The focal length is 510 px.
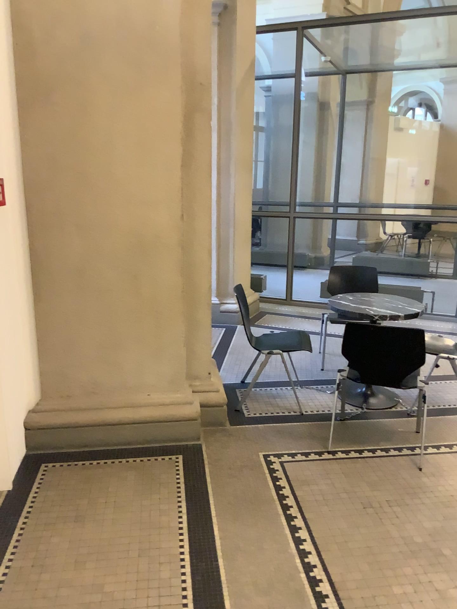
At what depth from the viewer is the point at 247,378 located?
396 centimetres

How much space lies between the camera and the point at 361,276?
4.43m

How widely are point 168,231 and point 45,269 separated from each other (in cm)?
72

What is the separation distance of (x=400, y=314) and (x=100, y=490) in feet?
7.04

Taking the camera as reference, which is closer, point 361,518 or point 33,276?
point 361,518

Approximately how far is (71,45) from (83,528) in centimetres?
236

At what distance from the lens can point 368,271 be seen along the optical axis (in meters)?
4.53

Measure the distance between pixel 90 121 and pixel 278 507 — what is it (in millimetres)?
2194

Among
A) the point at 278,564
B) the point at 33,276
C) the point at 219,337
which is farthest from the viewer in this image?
the point at 219,337

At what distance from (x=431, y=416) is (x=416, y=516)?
91 cm

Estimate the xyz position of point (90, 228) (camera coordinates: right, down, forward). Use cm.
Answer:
(-76, -39, 281)

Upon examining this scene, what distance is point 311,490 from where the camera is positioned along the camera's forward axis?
102 inches

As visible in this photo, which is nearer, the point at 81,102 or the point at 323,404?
the point at 81,102

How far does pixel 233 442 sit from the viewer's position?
120 inches

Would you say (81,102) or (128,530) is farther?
(81,102)

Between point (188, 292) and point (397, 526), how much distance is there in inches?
66.3

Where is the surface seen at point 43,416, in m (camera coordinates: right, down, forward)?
(-1.08, 0.70, 2.97)

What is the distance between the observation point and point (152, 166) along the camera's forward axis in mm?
2773

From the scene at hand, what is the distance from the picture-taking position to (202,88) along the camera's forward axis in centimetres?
289

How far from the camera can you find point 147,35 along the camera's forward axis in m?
2.62

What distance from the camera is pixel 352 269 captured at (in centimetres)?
457

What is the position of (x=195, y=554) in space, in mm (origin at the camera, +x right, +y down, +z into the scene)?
(-138, 1091, 2150)

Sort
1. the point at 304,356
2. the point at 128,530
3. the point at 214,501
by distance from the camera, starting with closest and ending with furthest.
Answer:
the point at 128,530 < the point at 214,501 < the point at 304,356
